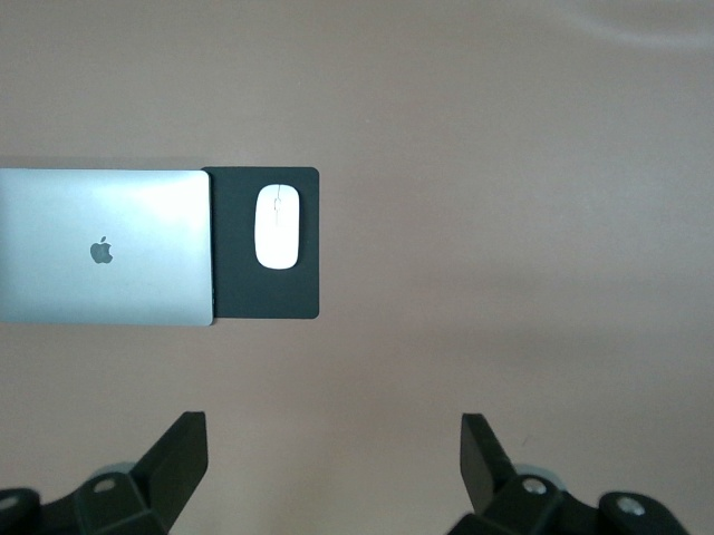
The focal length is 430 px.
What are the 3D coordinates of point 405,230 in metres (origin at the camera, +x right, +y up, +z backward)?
(0.061, 0.057, -0.590)

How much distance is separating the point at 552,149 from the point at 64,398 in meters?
0.768

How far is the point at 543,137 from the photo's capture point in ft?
1.892

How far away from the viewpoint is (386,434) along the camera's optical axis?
62.3cm

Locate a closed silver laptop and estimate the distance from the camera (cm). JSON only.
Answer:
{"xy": [106, 249], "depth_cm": 58.3}

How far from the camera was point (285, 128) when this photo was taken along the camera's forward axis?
1.885 feet

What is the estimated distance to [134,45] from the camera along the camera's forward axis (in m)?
0.562

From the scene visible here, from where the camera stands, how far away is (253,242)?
0.591 m

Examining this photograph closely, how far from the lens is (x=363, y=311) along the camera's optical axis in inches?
23.73

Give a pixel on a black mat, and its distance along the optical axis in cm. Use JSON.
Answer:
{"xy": [268, 295], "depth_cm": 60.0}

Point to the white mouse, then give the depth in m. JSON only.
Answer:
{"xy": [277, 226], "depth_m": 0.576}

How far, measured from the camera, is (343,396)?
61.6 centimetres

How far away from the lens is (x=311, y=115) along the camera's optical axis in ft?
1.879

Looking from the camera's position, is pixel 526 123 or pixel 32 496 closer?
pixel 32 496

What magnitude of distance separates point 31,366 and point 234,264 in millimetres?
329

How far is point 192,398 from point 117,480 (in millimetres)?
556

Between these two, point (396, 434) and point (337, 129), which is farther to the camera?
point (396, 434)

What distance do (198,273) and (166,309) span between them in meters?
0.067

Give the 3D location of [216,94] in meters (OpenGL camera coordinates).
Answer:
(-0.190, 0.236, -0.569)

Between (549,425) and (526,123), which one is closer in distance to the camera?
(526,123)
